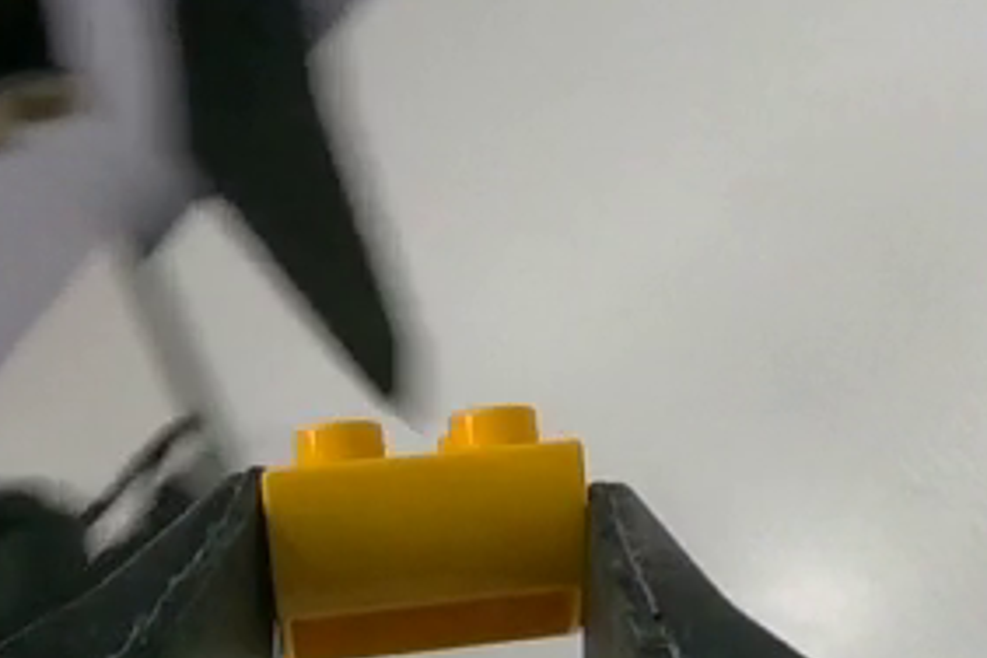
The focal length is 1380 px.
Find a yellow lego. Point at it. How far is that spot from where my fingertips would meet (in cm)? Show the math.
Where the fingertips would meet: pixel (430, 510), depth: about 14.9 cm
Yellow lego: pixel (421, 530), depth: about 13.5 cm
Ahead = object depth - fingertip depth = 13.5 - 14.9 = -1.4 cm
Right of the fingertips: about 0.0 cm
Down from the fingertips: about 0.0 cm
Distance = sqrt(ahead^2 + right^2 + down^2) = sqrt((-1.4)^2 + 0.0^2 + 0.0^2) = 1.4 cm
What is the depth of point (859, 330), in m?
0.478
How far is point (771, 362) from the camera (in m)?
0.497
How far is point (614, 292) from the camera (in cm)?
55.9
